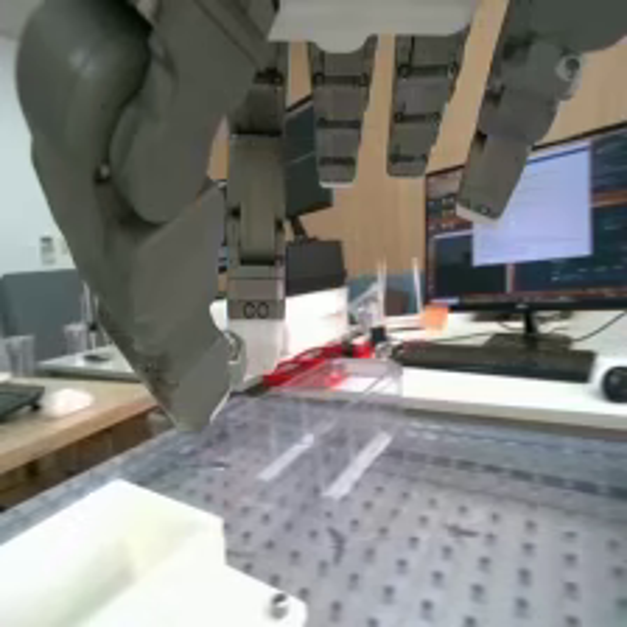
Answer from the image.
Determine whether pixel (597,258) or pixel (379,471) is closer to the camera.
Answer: pixel (379,471)
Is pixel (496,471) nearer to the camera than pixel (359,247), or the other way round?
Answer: pixel (496,471)
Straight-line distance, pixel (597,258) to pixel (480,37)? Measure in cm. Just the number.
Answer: 204
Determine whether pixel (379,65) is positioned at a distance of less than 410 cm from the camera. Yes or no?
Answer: yes
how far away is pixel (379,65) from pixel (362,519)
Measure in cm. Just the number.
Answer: 302
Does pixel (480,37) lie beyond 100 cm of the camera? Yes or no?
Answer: yes
